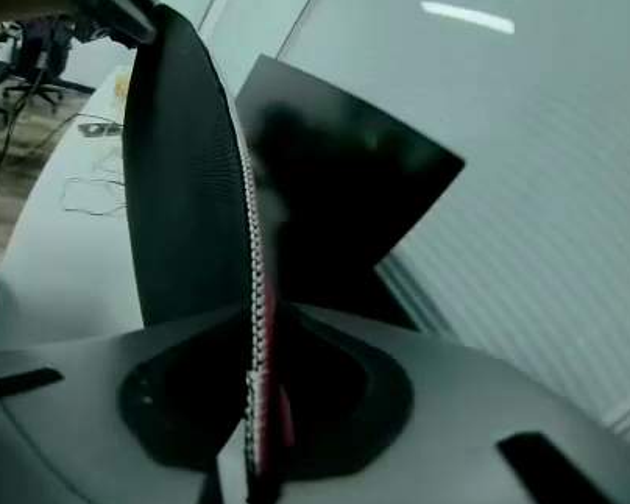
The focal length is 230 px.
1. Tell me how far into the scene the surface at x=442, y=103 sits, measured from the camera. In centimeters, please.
It's roughly 37.0 cm from the lens.
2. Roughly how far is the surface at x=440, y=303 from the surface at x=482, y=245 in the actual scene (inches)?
Around 4.7 in.
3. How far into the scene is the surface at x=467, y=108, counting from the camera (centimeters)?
About 34.2 cm from the camera.
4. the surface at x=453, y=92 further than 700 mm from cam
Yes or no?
no
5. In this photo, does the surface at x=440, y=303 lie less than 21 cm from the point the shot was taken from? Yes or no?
no
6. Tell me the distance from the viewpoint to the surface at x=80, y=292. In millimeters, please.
About 301 mm from the camera.
